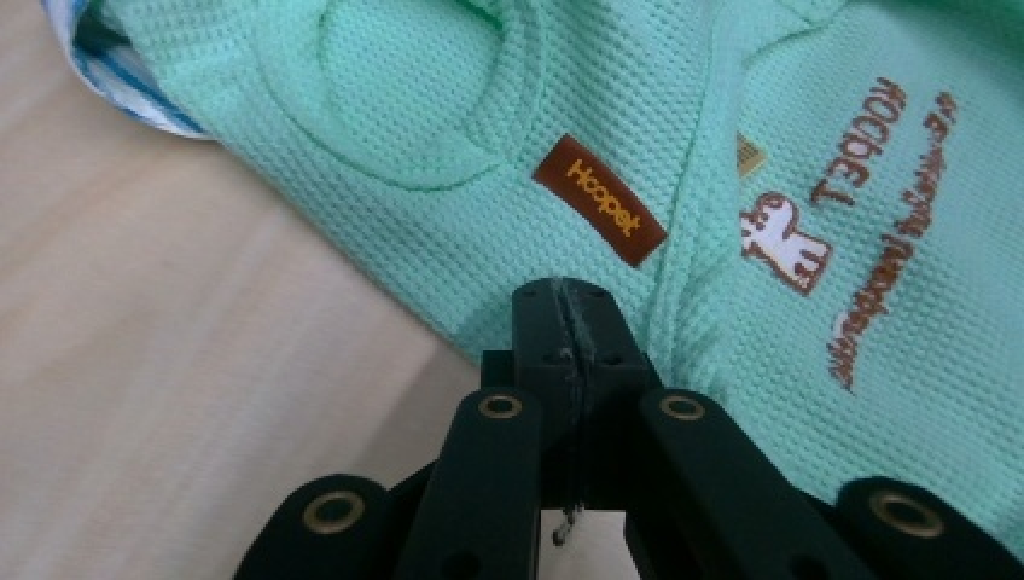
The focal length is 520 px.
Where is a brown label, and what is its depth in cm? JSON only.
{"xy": [573, 175], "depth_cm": 12.1}
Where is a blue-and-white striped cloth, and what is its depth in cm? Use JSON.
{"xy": [100, 54], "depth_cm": 12.2}
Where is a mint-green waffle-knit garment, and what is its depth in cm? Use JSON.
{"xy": [822, 305], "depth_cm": 12.3}
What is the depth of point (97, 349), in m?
0.104
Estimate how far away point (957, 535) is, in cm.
5.2
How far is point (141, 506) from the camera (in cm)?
9.7
